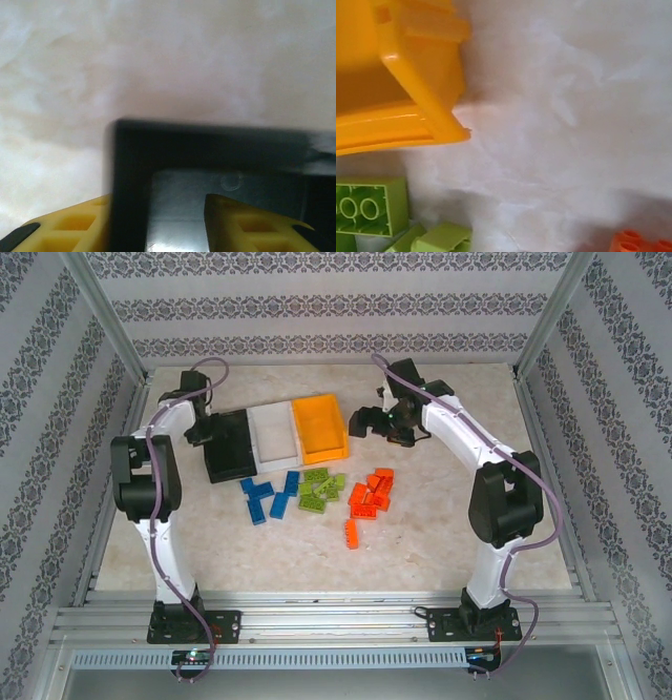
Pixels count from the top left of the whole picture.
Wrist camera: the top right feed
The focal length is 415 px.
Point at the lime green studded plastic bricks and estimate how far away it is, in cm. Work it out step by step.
Position in the image: (356, 206)
Endpoints: (356, 178), (357, 234)
Size in pixels = √((357 − 356)² + (234 − 178)²) = 56 px
Actual size ≈ 3.4 cm
Depth = focal length × actual size ÷ size in pixels = 415 × 3.4 ÷ 56 = 25.2 cm
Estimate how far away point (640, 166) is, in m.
0.20
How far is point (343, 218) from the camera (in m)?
0.26
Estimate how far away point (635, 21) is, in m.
0.19
